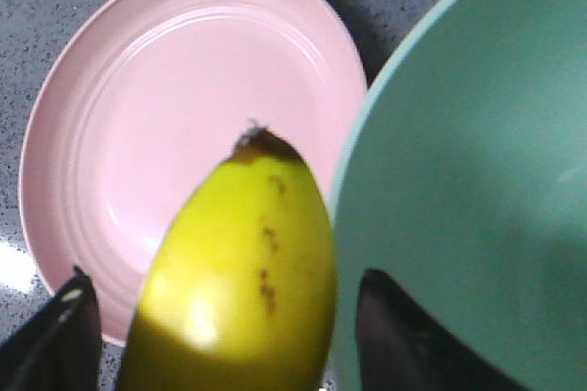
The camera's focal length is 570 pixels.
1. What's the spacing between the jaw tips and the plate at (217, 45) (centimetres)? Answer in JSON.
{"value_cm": 20.5}
